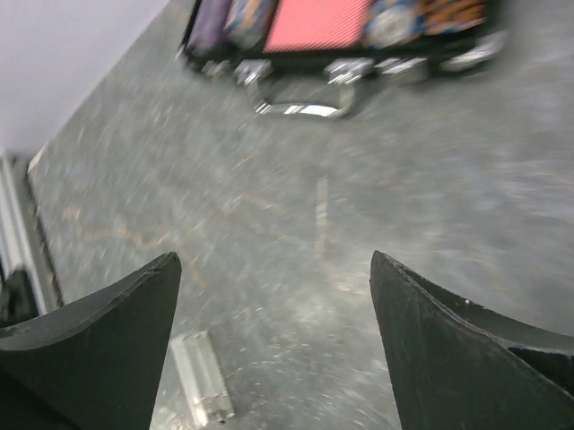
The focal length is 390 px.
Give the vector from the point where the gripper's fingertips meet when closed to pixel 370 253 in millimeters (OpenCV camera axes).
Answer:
(69, 12, 151)

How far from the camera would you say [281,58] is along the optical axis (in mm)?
341

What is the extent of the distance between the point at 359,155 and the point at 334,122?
4.1 cm

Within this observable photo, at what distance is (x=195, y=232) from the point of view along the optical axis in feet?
1.264

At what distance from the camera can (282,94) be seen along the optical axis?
37.4cm

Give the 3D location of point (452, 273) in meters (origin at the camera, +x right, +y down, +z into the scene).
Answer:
(0.115, 0.041, 0.271)

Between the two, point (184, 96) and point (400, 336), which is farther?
point (184, 96)

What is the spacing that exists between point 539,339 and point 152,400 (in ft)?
0.341

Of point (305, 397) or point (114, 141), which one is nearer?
point (305, 397)

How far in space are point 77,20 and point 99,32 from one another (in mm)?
31

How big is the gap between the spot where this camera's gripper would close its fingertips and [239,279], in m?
0.207

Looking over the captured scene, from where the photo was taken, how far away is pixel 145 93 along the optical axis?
473 mm

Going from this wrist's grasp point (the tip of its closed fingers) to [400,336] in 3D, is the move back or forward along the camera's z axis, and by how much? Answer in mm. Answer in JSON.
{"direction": "back", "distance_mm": 35}

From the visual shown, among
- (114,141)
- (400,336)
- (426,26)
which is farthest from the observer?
(114,141)

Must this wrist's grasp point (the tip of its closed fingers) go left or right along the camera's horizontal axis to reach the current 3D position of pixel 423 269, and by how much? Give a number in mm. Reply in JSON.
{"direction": "right", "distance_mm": 103}

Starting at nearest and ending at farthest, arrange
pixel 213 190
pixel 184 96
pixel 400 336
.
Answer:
1. pixel 400 336
2. pixel 213 190
3. pixel 184 96

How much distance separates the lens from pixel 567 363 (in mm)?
49

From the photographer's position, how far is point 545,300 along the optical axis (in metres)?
0.243

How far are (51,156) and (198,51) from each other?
30.3cm

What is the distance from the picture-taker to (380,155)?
31.5cm

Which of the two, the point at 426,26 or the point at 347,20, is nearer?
the point at 426,26

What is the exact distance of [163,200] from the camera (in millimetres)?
417

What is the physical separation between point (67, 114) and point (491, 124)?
0.541m

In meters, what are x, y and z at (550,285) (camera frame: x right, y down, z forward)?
(0.164, 0.044, 0.244)

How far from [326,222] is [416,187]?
76 millimetres

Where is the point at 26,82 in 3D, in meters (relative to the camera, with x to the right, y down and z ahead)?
(-0.375, -0.190, 0.544)

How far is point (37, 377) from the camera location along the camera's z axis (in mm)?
61
